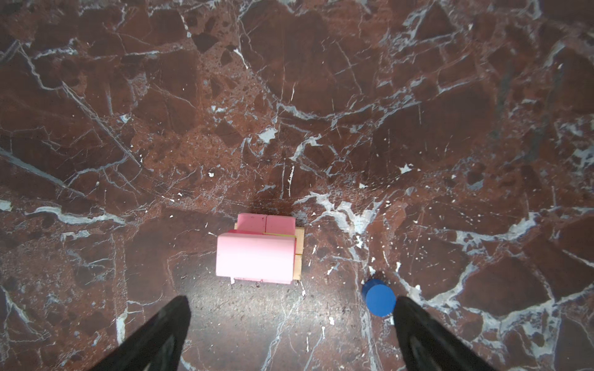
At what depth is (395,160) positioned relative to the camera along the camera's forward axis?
23.2cm

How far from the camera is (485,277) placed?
0.223 m

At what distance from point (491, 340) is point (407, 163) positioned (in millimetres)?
195

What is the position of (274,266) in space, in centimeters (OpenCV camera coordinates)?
(-1.1, 5.7, 16.1)

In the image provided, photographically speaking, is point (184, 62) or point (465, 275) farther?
point (184, 62)

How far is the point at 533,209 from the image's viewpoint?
0.733 ft

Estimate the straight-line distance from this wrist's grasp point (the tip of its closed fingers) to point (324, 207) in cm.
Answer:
14.9

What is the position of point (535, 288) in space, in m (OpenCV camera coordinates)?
(0.260, 0.100, 0.220)

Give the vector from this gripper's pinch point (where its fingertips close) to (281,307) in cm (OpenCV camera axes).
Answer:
(-0.8, 7.6, 13.9)

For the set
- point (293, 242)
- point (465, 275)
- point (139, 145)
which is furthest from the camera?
point (139, 145)

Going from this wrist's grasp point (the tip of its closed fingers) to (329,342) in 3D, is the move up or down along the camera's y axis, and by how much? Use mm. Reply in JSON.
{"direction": "down", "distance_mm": 109}

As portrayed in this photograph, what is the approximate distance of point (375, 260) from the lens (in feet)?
0.753

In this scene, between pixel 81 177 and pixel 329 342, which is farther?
pixel 81 177

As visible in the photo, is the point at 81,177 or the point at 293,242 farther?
the point at 81,177

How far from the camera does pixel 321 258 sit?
9.16 inches

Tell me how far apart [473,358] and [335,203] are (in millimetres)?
176

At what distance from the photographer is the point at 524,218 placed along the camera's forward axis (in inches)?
8.80

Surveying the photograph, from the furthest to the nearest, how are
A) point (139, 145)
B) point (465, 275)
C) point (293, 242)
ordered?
point (139, 145)
point (465, 275)
point (293, 242)

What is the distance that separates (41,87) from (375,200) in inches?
16.62

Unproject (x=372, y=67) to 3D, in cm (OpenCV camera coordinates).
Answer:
(9.5, -12.8, 23.8)

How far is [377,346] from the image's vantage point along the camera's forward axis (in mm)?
226

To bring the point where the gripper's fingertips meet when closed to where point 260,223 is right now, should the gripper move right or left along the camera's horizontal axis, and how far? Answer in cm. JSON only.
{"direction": "left", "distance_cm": 2.8}

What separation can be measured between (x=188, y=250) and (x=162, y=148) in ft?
0.381

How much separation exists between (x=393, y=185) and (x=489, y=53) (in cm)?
17.4

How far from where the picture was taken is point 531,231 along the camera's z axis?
223mm

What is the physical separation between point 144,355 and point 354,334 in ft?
0.734

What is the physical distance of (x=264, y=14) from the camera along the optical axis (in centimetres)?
24.6
